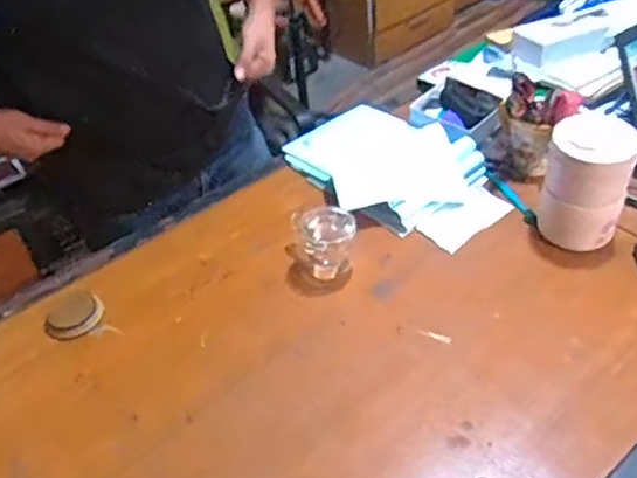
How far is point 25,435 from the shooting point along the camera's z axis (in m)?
0.844

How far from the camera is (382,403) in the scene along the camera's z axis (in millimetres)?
826

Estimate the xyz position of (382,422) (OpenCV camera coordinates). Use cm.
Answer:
(7.8, 22.4, 80.4)

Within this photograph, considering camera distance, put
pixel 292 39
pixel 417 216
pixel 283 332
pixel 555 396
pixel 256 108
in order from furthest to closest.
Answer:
1. pixel 292 39
2. pixel 256 108
3. pixel 417 216
4. pixel 283 332
5. pixel 555 396

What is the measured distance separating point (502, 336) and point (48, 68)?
78.7 centimetres

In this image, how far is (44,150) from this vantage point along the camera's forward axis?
108.4 cm

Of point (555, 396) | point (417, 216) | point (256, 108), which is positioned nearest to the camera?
point (555, 396)

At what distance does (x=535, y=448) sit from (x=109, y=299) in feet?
2.074

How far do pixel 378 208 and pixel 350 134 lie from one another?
0.242m

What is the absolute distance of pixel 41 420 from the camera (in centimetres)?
85.3

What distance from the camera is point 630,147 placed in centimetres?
90.6

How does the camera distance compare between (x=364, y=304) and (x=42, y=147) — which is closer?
(x=364, y=304)

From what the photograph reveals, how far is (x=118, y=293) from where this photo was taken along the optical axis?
1007mm

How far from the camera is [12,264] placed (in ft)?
3.636

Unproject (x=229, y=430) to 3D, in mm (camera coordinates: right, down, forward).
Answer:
(-106, 229, 791)

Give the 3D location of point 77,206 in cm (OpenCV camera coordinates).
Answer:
(-41.1, -5.6, 113.2)

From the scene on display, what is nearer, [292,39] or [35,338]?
[35,338]

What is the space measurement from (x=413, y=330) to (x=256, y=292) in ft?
0.786

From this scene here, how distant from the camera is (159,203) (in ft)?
3.817

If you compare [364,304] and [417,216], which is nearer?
[364,304]

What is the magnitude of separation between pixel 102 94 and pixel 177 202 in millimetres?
222

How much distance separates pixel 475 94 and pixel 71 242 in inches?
31.13

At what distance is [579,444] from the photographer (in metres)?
0.787
